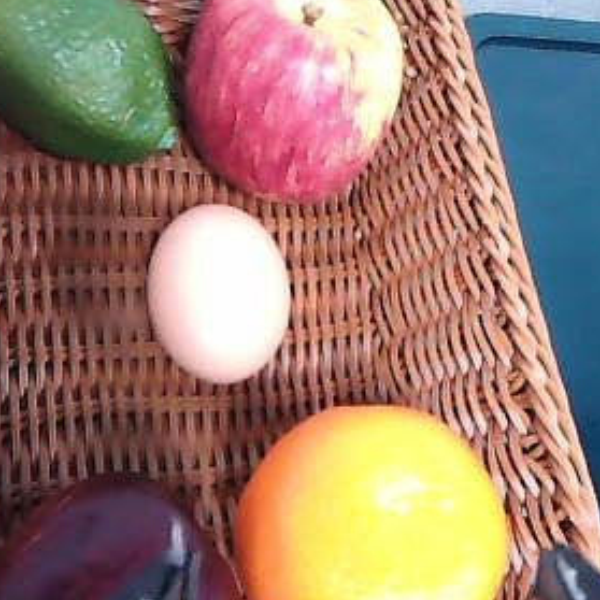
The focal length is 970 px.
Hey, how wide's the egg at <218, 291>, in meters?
0.043 meters
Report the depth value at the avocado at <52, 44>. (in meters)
0.291 meters
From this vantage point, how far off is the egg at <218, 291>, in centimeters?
29.3 centimeters
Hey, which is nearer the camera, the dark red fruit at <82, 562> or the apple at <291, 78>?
the dark red fruit
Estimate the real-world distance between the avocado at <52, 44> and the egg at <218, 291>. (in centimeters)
8.8 centimeters
